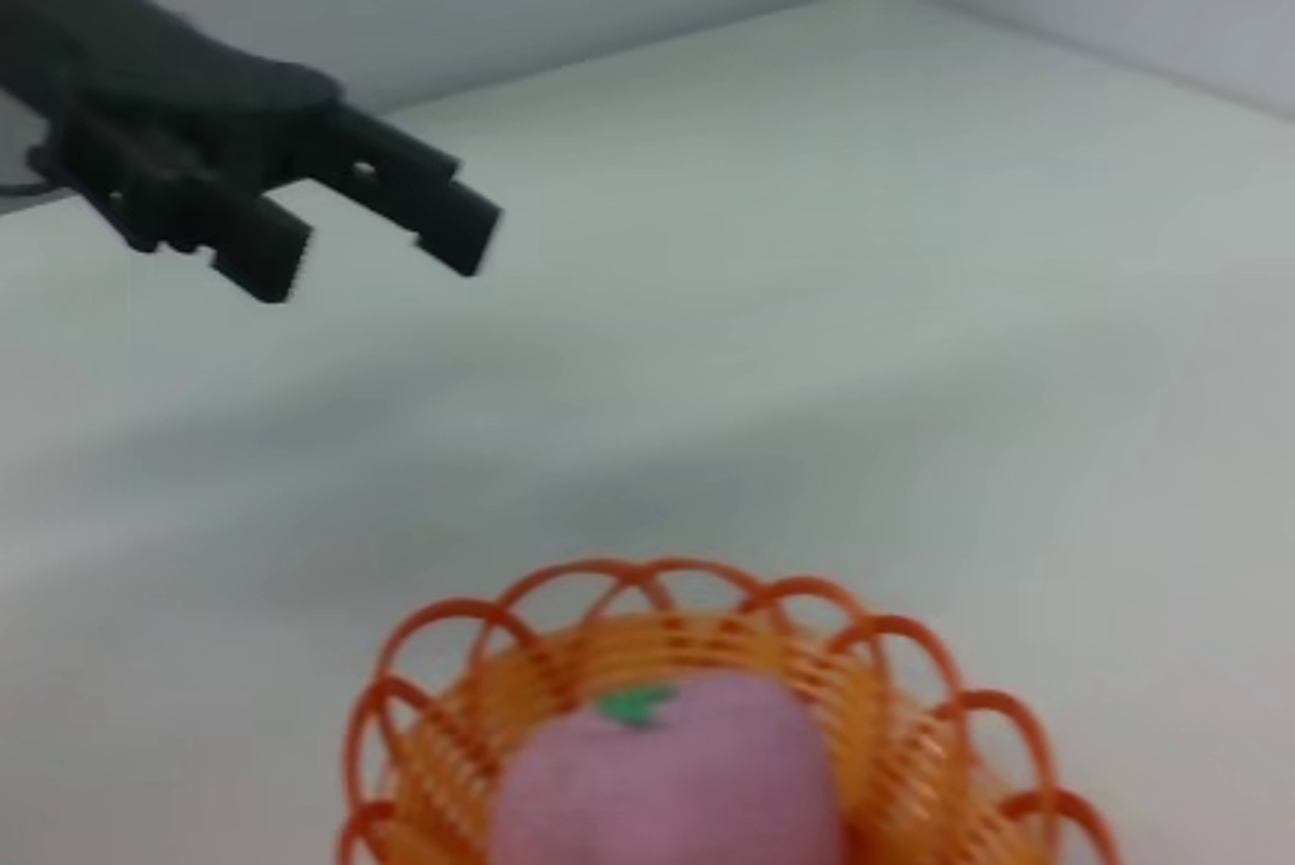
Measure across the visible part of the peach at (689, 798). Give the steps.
Actual size ≈ 6.1 cm
Edges: (497, 798), (833, 798)
Size in pixels = 833 - 497 = 336 px
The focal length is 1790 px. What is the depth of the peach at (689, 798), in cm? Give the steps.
Depth = focal length · actual size / size in pixels = 1790 · 6.1 / 336 = 32.5 cm
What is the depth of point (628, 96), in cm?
85.2
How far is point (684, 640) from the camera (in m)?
0.40
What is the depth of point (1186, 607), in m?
0.42
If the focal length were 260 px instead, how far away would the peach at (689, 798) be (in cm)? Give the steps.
Depth = focal length · actual size / size in pixels = 260 · 6.1 / 336 = 4.7 cm
